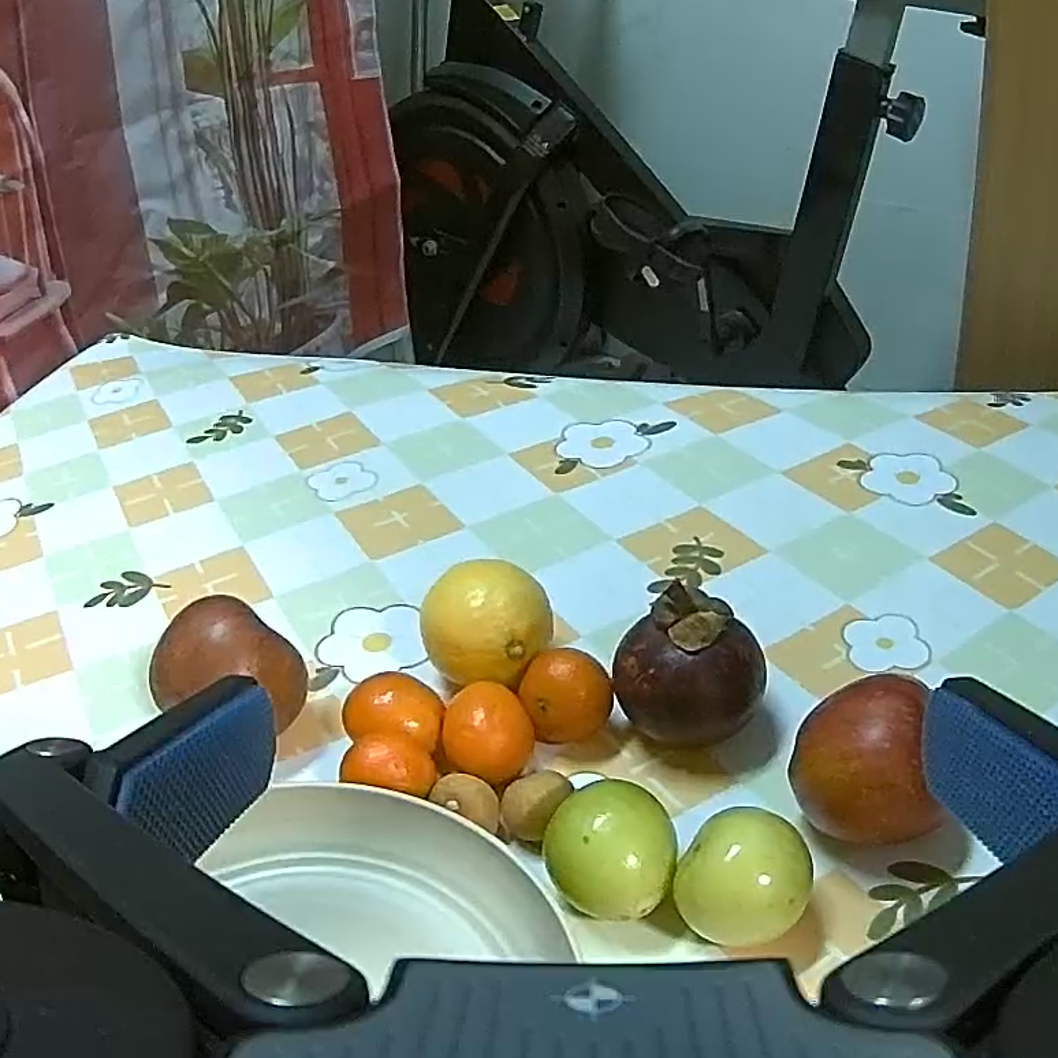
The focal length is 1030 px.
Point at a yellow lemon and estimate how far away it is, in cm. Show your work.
Location: (485, 622)
Edges: (420, 624), (554, 624)
Span in the image = 554 - 420 = 134 px
Actual span ~ 5.6 cm
Distance = focal length * actual span / span in the image = 1030 * 5.6 / 134 = 43.0 cm
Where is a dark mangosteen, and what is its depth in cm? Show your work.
Location: (690, 677)
Edges: (648, 742), (731, 607)
Span in the image = sqrt((731 - 648)**2 + (742 - 607)**2) = 158 px
Actual span ~ 6.2 cm
Distance = focal length * actual span / span in the image = 1030 * 6.2 / 158 = 40.4 cm
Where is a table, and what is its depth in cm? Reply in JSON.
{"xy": [1012, 492], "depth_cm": 54.2}
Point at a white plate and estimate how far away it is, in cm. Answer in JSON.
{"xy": [383, 882], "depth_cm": 33.9}
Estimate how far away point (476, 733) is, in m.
0.377
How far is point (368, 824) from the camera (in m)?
0.346
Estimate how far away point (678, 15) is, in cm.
145.6
